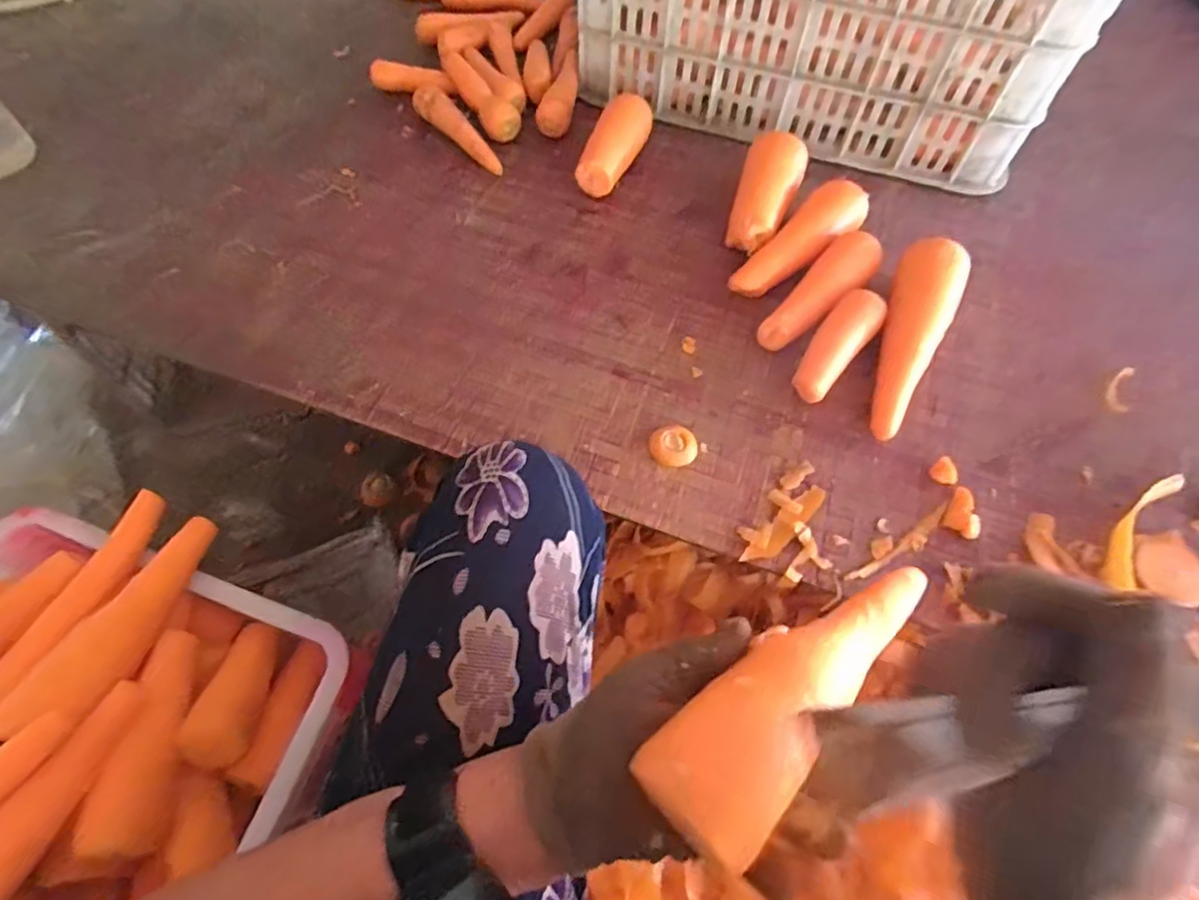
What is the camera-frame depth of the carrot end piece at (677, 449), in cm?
50.5
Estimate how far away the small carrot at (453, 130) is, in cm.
68.4
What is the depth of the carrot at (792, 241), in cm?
59.8
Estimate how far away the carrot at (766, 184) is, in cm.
62.7
